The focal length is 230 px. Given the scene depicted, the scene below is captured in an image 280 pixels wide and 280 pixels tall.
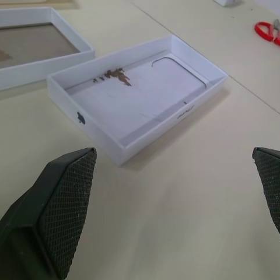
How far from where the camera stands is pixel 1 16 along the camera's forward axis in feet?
0.924

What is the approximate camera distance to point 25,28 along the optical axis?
30.5 cm

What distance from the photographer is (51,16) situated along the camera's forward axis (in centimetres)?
31.8

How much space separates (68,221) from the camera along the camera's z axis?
0.072 metres

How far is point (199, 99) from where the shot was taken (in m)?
0.281

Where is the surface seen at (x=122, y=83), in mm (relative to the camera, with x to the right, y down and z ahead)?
(-22, -70, 287)

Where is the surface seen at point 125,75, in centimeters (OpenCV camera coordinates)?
(-1.8, -8.4, 29.8)

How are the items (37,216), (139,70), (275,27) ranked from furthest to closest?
(275,27) → (139,70) → (37,216)

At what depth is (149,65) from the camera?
0.324 metres

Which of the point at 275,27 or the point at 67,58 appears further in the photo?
the point at 275,27

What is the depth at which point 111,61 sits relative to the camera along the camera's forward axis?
0.924 ft

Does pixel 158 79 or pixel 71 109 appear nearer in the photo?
pixel 71 109

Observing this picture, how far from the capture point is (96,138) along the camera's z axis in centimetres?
22.0

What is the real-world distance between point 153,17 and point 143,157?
0.315 m

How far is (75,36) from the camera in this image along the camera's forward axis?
0.299 metres

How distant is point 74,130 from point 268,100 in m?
0.311

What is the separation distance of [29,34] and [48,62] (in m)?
0.089

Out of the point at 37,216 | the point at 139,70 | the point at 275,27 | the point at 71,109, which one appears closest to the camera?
the point at 37,216

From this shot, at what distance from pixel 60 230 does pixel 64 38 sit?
0.304 meters

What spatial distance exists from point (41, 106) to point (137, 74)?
0.418 feet

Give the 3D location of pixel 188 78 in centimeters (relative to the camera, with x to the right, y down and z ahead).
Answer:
(7.2, -9.1, 33.7)

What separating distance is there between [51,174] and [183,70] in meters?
0.313
